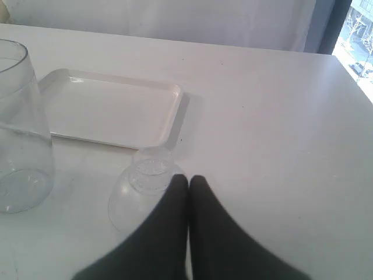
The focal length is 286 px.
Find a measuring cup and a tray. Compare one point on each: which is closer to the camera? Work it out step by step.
Measuring cup: at (17, 134), depth ~ 26.2 cm
Tray: at (111, 107), depth ~ 46.3 cm
Depths: 26.2 < 46.3
Answer: measuring cup
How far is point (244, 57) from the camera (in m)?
0.661
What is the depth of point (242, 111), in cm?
47.8
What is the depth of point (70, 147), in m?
0.385
